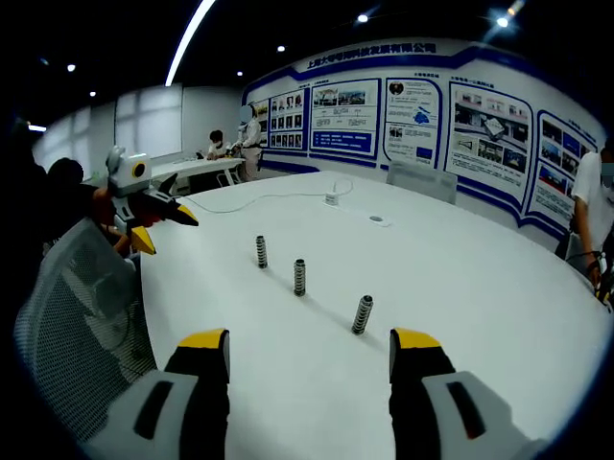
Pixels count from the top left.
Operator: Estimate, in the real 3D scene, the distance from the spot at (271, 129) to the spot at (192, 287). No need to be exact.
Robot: 3.9 m
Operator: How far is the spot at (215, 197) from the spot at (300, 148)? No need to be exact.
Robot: 2.7 m
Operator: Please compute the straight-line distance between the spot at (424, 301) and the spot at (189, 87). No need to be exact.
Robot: 5.1 m
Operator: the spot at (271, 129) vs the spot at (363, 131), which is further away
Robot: The spot at (271, 129)
